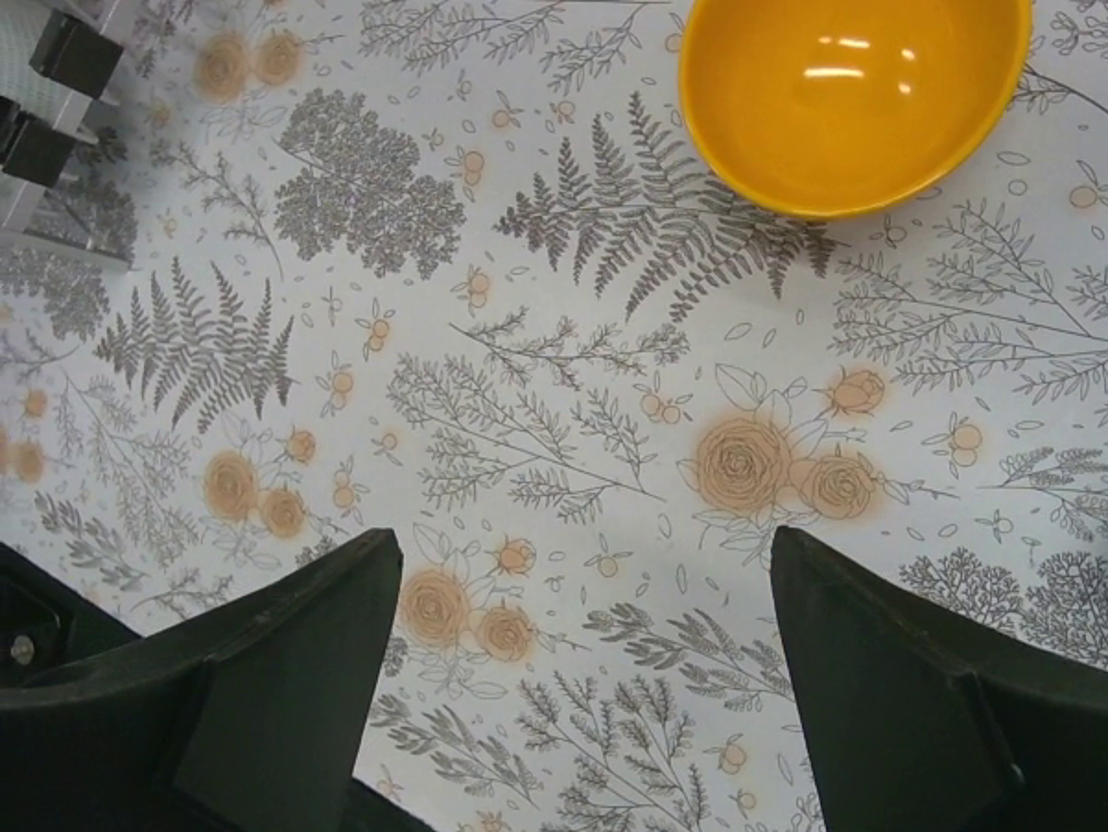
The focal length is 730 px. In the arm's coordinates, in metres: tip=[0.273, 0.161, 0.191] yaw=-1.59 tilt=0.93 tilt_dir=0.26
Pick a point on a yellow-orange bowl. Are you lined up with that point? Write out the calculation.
Yellow-orange bowl: pixel (830, 109)
Going straight down, the gripper lands at: (731, 499)
Error right in the picture ≈ 0.042 m
Error up in the picture ≈ 0.155 m
Picture right, in the arm's axes = (cos(yaw), sin(yaw)) = (cos(-1.59), sin(-1.59)) = (-0.019, -1.000)
Picture up, in the arm's axes = (-sin(yaw), cos(yaw)) = (1.000, -0.019)
Move = error right * picture right + error up * picture up = 0.042 * (-0.019, -1.000) + 0.155 * (1.000, -0.019) = (0.154, -0.045) m
Goal = tip + move = (0.273, 0.161) + (0.154, -0.045) = (0.427, 0.116) m
Distance to move = sqrt(0.154^2 + (-0.045)^2) = 0.160 m
Lined up (within 0.02 m)? 0.160 >= 0.02, so no
